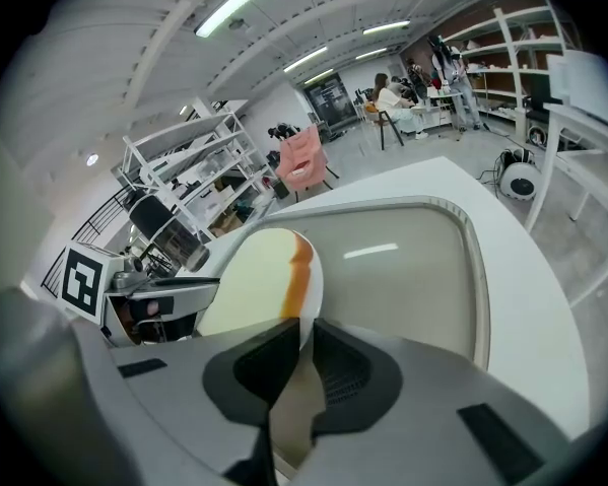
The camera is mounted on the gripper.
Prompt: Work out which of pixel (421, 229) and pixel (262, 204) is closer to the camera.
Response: pixel (421, 229)

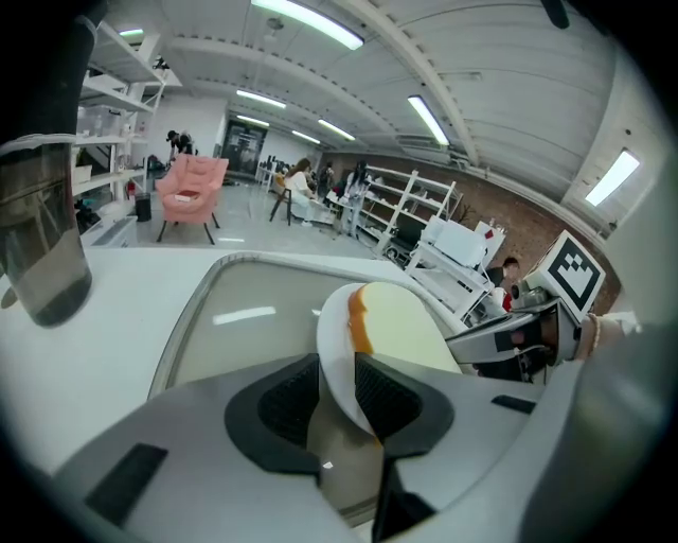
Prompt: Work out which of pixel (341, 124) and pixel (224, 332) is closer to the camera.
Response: pixel (224, 332)

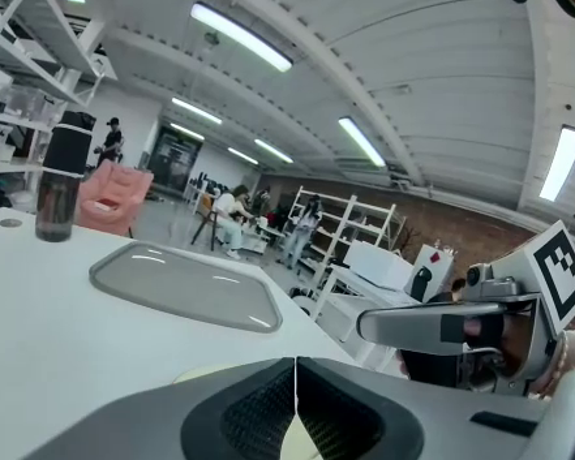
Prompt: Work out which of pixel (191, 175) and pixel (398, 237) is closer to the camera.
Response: pixel (398, 237)

